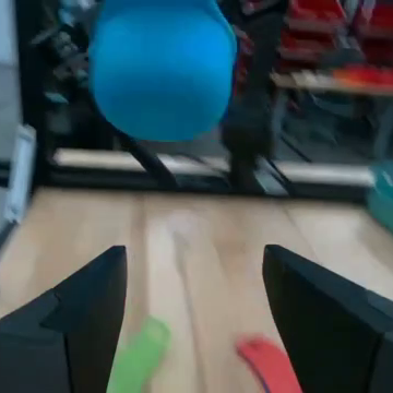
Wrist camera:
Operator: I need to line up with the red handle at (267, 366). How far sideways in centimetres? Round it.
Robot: 9 cm right
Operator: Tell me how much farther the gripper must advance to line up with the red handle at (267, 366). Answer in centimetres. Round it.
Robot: Approx. 15 cm
